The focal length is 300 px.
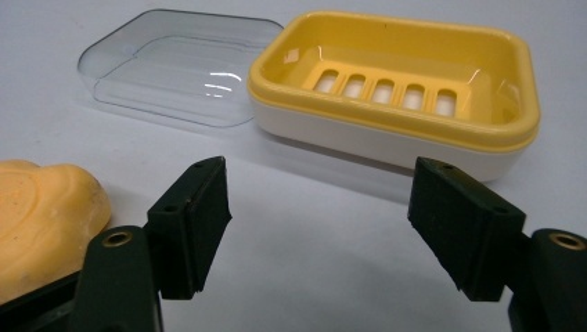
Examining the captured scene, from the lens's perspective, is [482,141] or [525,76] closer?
[482,141]

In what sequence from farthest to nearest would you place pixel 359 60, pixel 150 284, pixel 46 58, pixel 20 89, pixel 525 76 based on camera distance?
1. pixel 46 58
2. pixel 20 89
3. pixel 359 60
4. pixel 525 76
5. pixel 150 284

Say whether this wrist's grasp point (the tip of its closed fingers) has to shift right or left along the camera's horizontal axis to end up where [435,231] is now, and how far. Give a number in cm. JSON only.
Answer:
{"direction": "right", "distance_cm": 3.2}

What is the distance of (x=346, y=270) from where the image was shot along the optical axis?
11.8 centimetres

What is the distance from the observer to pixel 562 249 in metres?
0.060

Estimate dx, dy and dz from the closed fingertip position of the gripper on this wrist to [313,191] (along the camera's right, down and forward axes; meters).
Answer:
(0.001, 0.004, 0.031)

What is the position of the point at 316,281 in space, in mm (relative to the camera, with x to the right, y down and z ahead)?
(9, 44, 115)

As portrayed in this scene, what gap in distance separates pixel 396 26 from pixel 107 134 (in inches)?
7.20

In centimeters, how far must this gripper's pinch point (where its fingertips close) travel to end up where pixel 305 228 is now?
2.6

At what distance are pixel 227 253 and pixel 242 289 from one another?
1.7cm

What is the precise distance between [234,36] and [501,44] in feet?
0.622

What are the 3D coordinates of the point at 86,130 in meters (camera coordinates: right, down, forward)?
(-0.126, -0.022, 0.183)

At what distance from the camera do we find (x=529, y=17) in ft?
0.808

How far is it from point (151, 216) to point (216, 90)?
0.149 metres

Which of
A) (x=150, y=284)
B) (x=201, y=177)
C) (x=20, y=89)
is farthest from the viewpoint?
(x=20, y=89)

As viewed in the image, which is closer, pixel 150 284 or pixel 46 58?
pixel 150 284

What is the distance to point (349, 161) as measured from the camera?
0.154m

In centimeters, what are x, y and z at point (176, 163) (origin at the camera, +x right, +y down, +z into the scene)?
(-6.2, -0.2, 16.0)

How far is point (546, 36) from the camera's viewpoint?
0.741ft

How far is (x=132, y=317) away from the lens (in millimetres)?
47

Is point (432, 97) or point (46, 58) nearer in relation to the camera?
point (432, 97)

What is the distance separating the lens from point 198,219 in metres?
0.074

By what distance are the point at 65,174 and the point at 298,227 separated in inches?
3.73

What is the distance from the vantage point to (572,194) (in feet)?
0.443

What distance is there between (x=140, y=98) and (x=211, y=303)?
150mm

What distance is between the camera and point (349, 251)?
12.3 cm

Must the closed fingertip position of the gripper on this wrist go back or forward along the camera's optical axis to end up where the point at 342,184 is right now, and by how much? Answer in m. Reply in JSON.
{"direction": "forward", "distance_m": 0.032}
